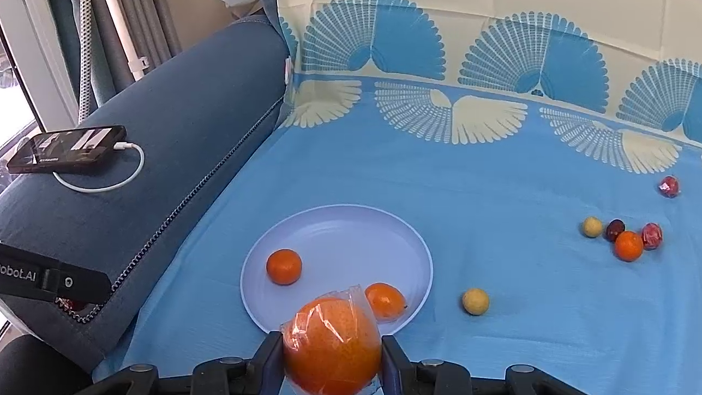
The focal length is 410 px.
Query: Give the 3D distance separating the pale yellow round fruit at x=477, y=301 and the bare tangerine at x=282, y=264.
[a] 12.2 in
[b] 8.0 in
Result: b
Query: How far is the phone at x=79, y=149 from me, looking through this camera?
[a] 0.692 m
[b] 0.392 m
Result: b
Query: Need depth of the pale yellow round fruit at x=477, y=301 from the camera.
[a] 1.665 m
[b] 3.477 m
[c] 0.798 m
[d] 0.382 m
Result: d
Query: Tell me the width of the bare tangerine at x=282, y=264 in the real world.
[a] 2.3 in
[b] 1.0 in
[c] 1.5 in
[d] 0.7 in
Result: c
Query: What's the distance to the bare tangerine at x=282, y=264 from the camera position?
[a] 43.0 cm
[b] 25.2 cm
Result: a
